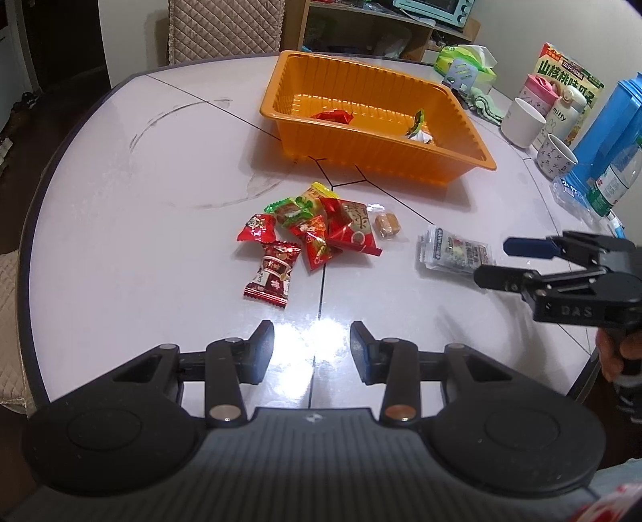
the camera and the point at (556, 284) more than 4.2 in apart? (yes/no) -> Yes.
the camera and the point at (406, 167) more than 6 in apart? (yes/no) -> Yes.
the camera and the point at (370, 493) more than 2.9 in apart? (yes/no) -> No.
